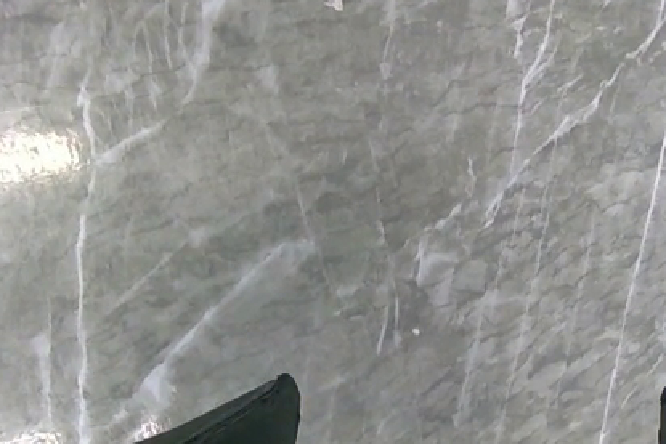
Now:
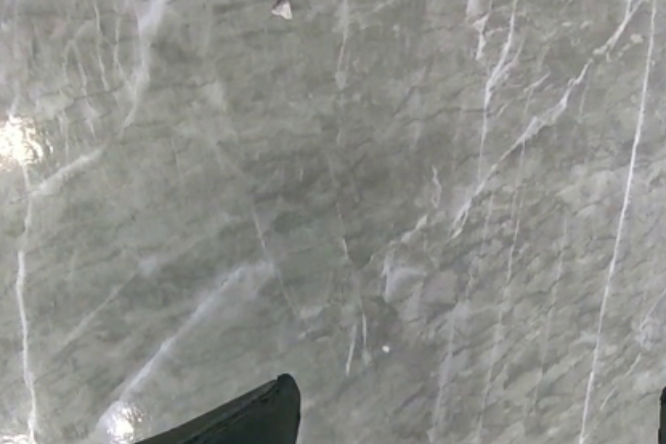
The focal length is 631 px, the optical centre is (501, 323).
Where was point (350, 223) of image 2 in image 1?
[388, 207]
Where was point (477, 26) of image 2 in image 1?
[515, 26]
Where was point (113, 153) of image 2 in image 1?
[172, 127]
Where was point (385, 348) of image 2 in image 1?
[416, 331]
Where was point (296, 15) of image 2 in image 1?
[346, 7]
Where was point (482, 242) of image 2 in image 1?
[512, 234]
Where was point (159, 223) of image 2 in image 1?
[210, 196]
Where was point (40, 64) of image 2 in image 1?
[112, 42]
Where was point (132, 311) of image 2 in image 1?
[180, 279]
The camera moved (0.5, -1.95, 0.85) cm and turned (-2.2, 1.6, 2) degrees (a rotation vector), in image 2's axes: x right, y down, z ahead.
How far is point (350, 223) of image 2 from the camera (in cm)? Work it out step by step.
Match in image 1: (388, 207)
Lens distortion: small
Corrected for the turn = (388, 207) rotated by (2.2, -1.6, -2) degrees = (364, 185)
Parallax in y = 185 - 223 = -38 px
Pixels from centre = 185 - 323 = -138 px
Depth = (focal length * move down - pixels from centre * move ahead) / parallax = (631 * (-1.95) - (-138) * 0.85) / (-38) = (-1230.45 - (-117.3)) / (-38) = -1113.15 / (-38) = 29.3 cm
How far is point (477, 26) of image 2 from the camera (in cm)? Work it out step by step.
Match in image 1: (515, 26)
Lens distortion: small
Corrected for the turn = (515, 26) rotated by (2.2, -1.6, -2) degrees = (486, -4)
Parallax in y = -4 - 26 = -30 px
Pixels from centre = -4 - 323 = -327 px
Depth = (focal length * move down - pixels from centre * move ahead) / parallax = (631 * (-1.95) - (-327) * 0.85) / (-30) = (-1230.45 - (-277.95)) / (-30) = -952.5 / (-30) = 31.8 cm
